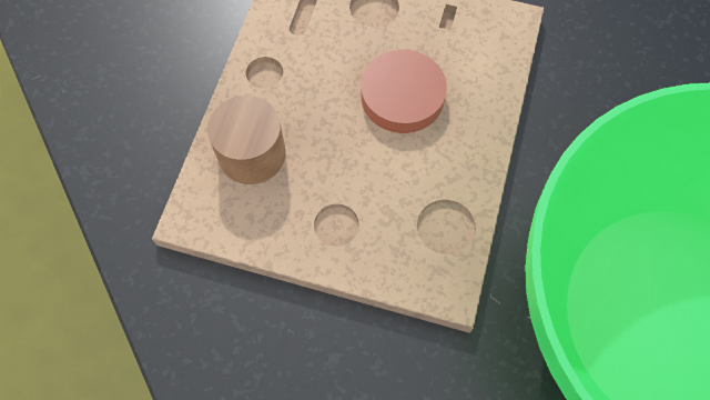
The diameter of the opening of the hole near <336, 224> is 2.3 centimetres.
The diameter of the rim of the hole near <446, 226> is 3.0 centimetres.
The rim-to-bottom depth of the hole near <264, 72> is 0.6 centimetres.
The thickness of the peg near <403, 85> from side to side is 4.6 centimetres.
